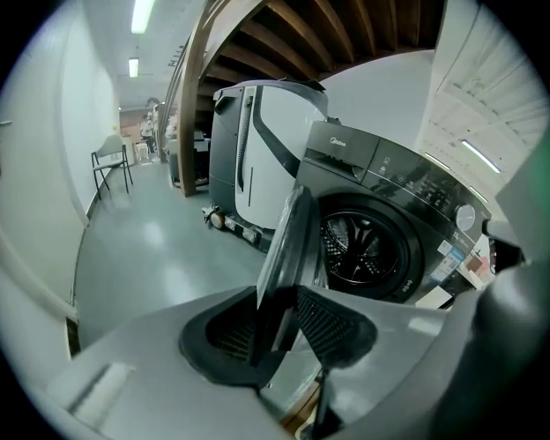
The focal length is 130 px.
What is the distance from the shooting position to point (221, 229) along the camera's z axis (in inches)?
42.29

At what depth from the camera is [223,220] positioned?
3.358ft

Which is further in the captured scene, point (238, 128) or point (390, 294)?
point (238, 128)

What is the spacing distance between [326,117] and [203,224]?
1.220 meters

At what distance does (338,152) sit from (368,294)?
0.505m

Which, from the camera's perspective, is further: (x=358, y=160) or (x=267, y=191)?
(x=267, y=191)

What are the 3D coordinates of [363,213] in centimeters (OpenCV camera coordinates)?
(25.0, -1.8, 33.7)

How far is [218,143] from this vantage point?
2.369ft

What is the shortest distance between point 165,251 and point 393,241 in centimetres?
123.6

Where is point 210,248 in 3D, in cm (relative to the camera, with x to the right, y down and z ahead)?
(-47.4, 20.7, 90.7)

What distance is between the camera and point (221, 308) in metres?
0.067

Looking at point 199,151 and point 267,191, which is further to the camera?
point 199,151

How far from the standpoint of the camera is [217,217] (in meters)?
1.017

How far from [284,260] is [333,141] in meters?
0.362

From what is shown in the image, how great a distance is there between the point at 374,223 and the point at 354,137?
23.9cm

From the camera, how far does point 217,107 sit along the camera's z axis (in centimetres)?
60.2

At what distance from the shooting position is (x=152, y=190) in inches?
53.94

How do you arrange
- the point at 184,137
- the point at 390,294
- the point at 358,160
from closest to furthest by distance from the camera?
the point at 358,160 → the point at 390,294 → the point at 184,137

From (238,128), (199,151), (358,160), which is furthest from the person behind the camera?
(199,151)

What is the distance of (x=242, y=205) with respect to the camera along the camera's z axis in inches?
31.94

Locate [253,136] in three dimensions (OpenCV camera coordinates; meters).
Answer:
(-0.108, -0.422, 0.601)

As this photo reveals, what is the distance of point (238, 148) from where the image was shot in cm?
66.0

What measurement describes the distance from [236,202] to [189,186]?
0.926 metres
